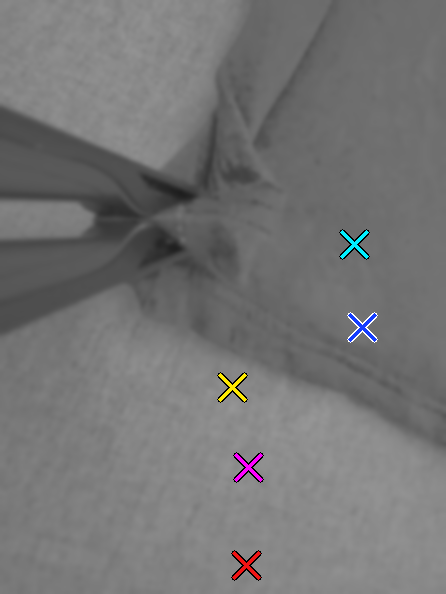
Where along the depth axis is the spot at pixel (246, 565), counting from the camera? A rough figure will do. 167 millimetres
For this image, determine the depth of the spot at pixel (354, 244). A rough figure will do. 164 millimetres
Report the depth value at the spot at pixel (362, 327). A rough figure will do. 167 millimetres
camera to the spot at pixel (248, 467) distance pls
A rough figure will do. 162 millimetres
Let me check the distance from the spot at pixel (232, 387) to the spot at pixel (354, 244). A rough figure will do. 75 millimetres
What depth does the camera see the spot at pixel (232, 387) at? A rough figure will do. 156 millimetres
